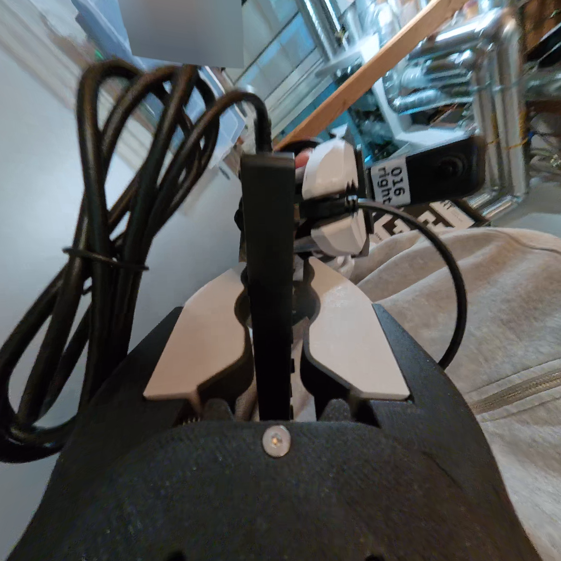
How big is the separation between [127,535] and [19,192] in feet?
0.589

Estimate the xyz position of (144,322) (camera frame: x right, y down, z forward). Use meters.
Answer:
(-0.087, 0.027, 0.152)

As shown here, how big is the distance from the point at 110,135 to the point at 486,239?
14.91 inches

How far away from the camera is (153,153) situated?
0.072 metres

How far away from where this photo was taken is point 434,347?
24.8 cm

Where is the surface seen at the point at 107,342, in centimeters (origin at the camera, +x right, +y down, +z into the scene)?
(-5.4, 1.9, 7.4)

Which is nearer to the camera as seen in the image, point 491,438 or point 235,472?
point 235,472

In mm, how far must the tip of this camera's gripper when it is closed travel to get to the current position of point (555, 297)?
277

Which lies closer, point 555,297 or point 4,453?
point 4,453

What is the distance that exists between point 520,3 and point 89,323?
3.343 meters

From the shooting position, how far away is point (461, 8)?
224.0 cm

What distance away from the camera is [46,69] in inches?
8.47

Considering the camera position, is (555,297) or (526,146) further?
(526,146)

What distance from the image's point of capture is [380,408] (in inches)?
2.34

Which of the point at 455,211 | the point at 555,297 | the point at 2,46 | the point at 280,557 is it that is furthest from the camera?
the point at 455,211

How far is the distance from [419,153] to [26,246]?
0.872ft

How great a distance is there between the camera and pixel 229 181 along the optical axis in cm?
52.8

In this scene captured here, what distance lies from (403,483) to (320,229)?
9.3 cm

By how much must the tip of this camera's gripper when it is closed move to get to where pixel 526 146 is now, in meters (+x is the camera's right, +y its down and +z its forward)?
(2.235, -1.206, 1.991)

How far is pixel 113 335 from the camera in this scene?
75 millimetres

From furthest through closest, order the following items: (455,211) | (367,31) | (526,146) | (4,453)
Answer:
(367,31) → (526,146) → (455,211) → (4,453)

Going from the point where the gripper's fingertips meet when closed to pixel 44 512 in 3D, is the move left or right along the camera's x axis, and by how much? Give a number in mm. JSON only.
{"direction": "left", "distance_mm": 42}

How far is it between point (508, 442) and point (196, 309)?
0.272 m

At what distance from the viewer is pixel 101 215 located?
2.64 inches

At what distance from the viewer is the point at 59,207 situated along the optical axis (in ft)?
0.487

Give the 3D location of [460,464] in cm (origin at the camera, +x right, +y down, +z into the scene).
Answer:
(3.8, 3.9, 5.0)

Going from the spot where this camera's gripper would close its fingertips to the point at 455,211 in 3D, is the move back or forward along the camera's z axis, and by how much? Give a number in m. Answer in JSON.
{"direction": "forward", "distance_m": 0.591}
